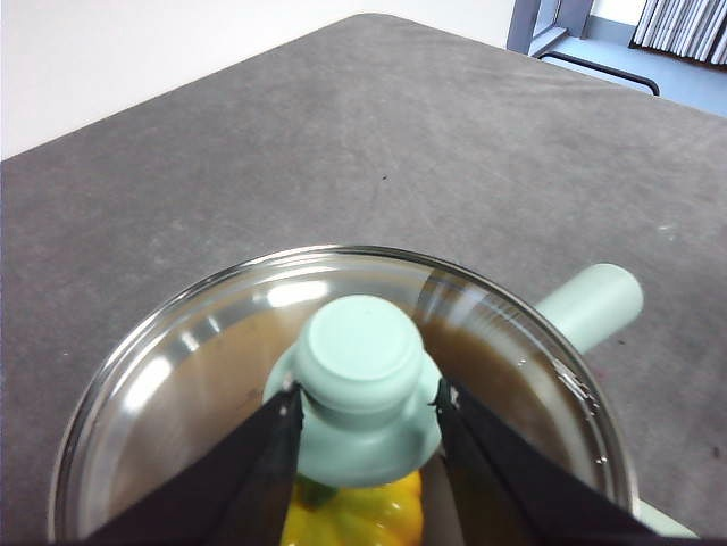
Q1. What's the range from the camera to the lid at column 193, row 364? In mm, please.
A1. Roughly 176 millimetres

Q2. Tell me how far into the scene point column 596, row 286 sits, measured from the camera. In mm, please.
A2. Roughly 235 millimetres

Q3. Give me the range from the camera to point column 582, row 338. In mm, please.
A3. Roughly 225 millimetres

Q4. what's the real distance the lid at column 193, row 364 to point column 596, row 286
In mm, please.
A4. Roughly 175 millimetres

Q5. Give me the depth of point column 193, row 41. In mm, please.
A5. Roughly 600 millimetres

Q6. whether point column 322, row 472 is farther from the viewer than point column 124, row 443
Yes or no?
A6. No

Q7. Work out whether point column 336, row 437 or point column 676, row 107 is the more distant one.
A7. Point column 676, row 107

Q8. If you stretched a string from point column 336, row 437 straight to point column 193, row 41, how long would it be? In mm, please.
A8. Roughly 599 millimetres

